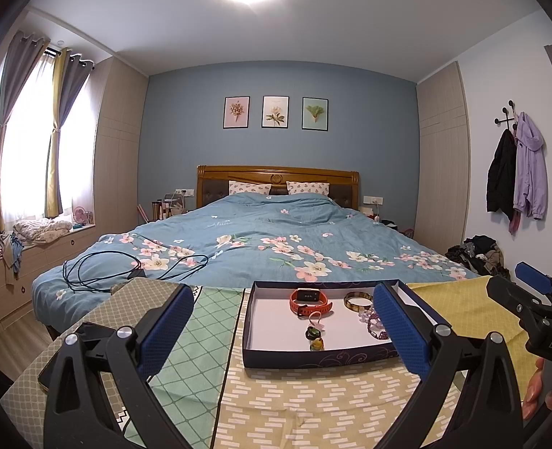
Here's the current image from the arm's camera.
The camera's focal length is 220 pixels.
Input: Guess how far the spot at pixel x=173, y=206 is from the lens.
(A) 5.3 feet
(B) 7.9 feet
Output: B
Input: Could you estimate how far the spot at pixel x=437, y=241 is from the camera?
(A) 4.2 feet
(B) 6.5 feet
Output: B
Input: Figure out whether the spot at pixel x=387, y=60 or the spot at pixel x=405, y=137 is nearer the camera.
(A) the spot at pixel x=405, y=137
(B) the spot at pixel x=387, y=60
Output: B
Input: What is the Euclidean distance between the spot at pixel x=173, y=206 and the spot at pixel x=434, y=301?
(A) 26.8 feet
(B) 18.3 feet
(C) 8.5 feet
(D) 12.5 feet
Output: C
Input: quick q: the spot at pixel x=434, y=301 farther from cam than the spot at pixel x=255, y=172?
(A) Yes
(B) No
Output: B
Input: Give me the depth of the spot at pixel x=234, y=166.
(A) 4.3 feet
(B) 7.8 feet
Output: B
